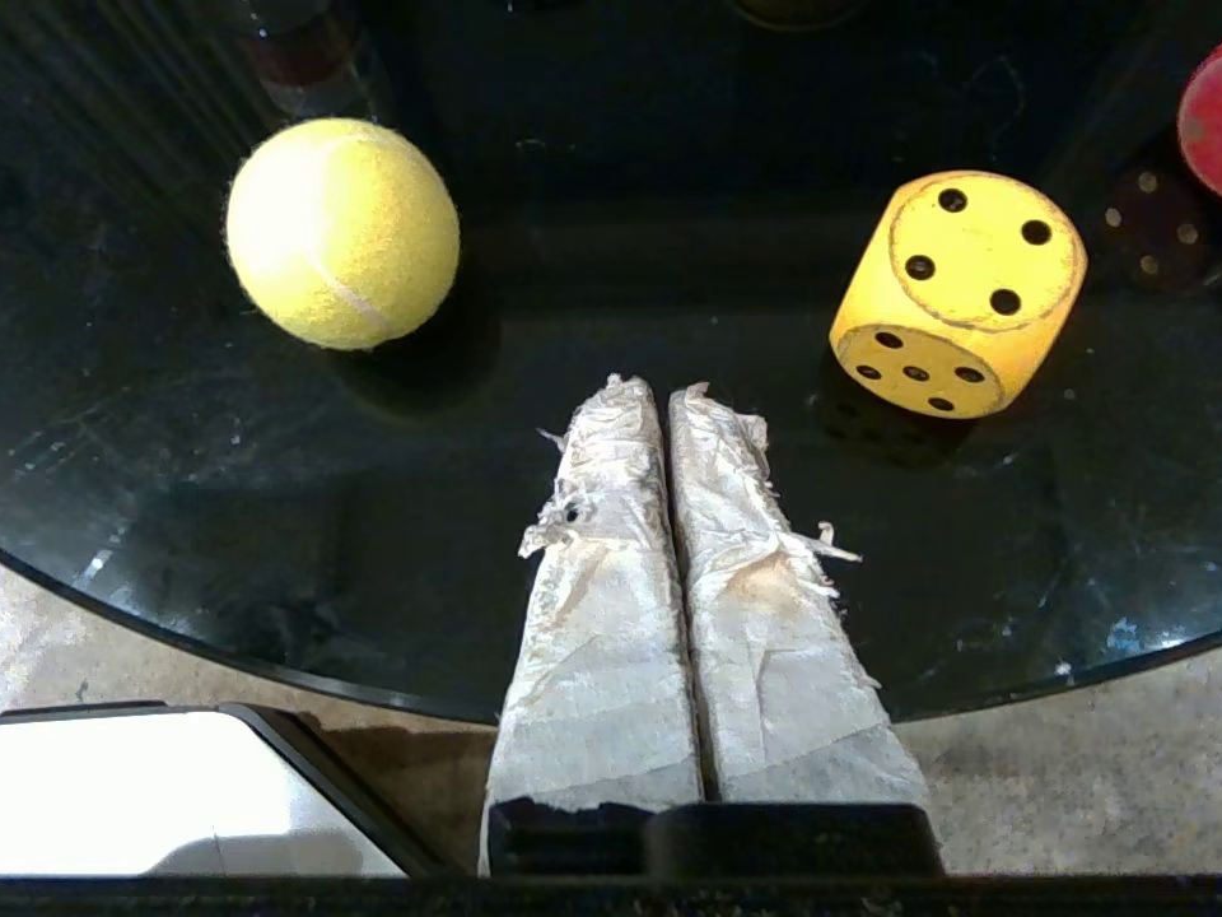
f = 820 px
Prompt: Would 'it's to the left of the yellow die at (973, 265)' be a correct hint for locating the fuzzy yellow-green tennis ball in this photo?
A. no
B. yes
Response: B

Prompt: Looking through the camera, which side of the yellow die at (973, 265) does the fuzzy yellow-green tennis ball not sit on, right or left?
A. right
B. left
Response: A

